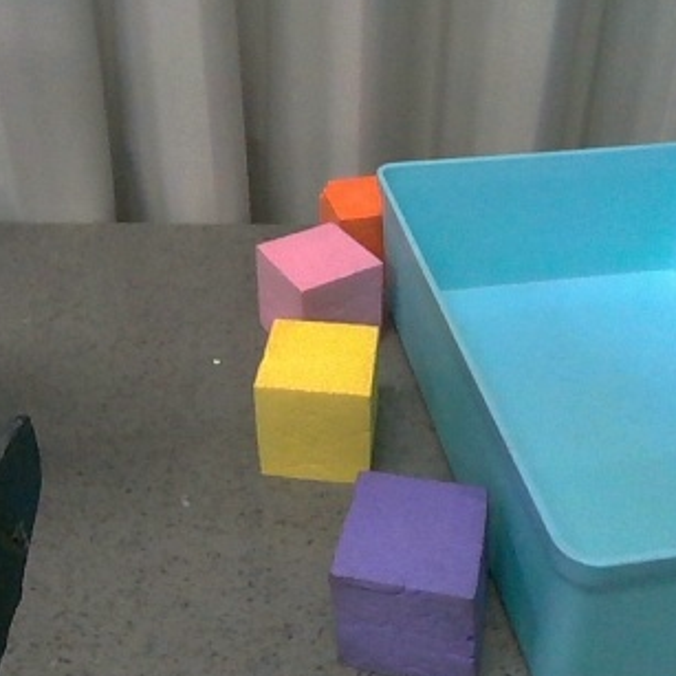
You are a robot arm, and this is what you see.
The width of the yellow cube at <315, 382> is 6.1cm.
